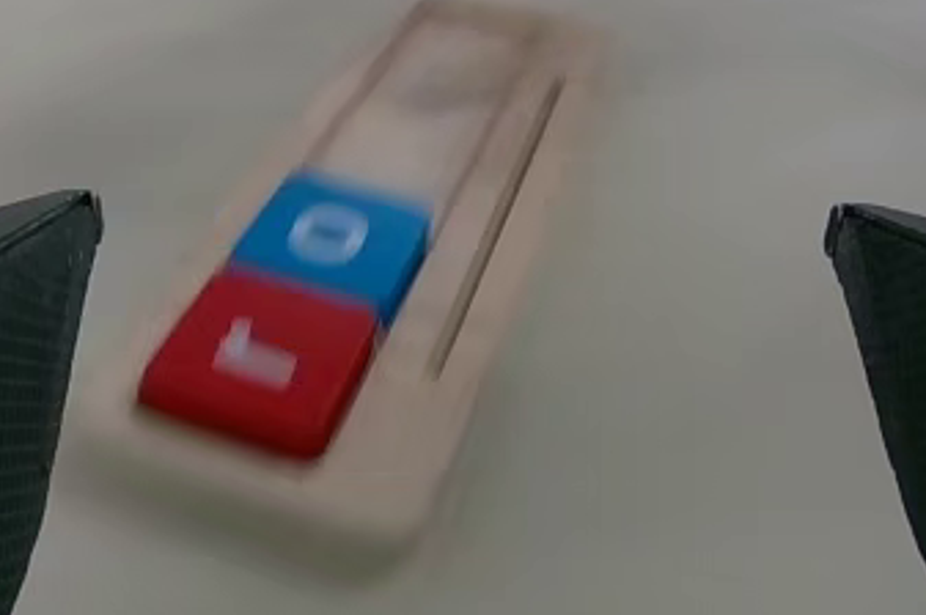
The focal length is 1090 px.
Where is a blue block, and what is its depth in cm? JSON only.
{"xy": [339, 237], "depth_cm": 19.4}
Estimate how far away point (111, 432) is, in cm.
16.3
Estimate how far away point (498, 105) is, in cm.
25.2
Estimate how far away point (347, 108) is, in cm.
24.8
